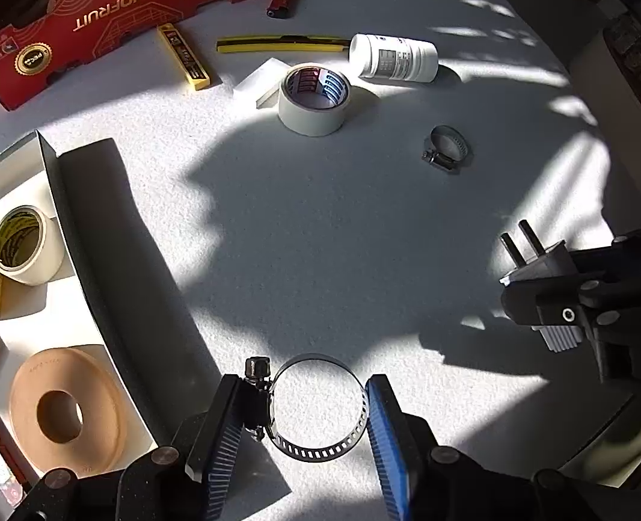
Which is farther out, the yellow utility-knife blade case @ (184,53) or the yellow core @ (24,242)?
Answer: the yellow utility-knife blade case
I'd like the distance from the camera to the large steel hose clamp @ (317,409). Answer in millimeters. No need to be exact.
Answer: ~214 mm
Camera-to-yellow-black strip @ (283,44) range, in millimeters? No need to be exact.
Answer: ~285 mm
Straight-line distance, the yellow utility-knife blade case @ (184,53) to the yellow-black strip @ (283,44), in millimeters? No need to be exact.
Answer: ~86 mm
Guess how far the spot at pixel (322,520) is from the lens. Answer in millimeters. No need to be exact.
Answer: ~193 mm
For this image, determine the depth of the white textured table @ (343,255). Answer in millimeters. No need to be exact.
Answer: ~245 mm
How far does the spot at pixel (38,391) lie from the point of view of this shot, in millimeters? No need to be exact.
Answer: ~165 mm
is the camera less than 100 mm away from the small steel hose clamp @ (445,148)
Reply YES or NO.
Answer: NO
